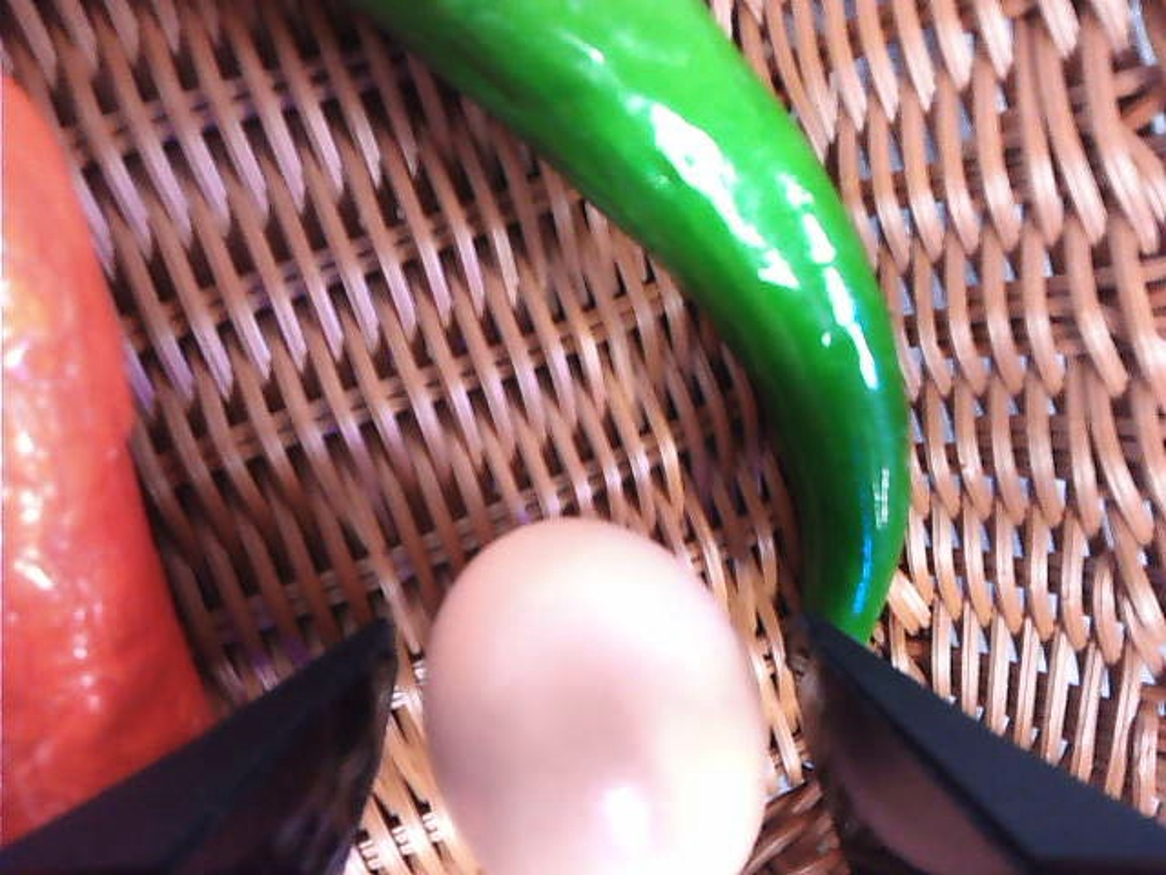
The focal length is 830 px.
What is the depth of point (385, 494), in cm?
12.5
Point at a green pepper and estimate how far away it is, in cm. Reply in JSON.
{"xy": [633, 92], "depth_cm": 9.3}
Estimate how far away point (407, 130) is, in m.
0.117
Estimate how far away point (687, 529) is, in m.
0.141
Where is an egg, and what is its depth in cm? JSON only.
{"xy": [596, 728], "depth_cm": 9.6}
